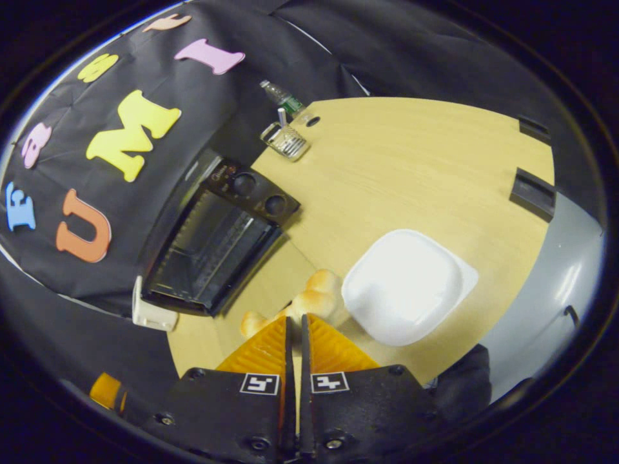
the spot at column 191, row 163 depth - 672 mm
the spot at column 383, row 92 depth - 779 mm
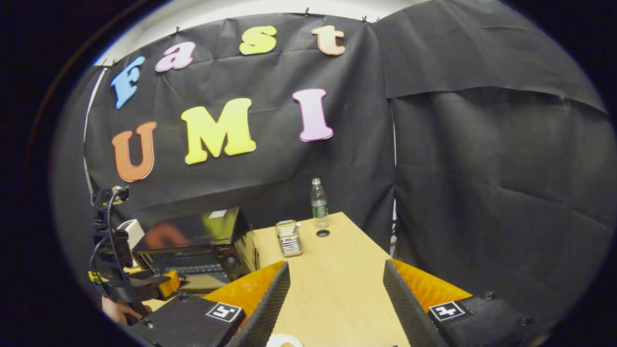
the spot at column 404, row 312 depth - 71 mm
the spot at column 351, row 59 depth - 910 mm
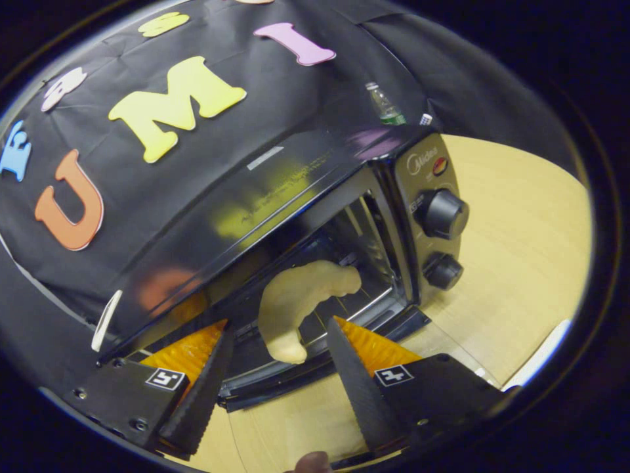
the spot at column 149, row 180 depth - 447 mm
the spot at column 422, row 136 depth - 96 mm
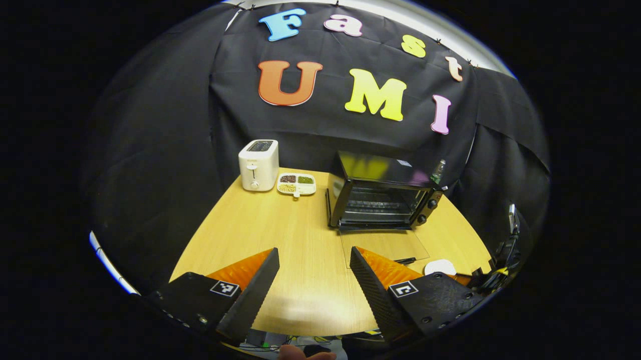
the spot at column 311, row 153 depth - 820 mm
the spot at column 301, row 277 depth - 300 mm
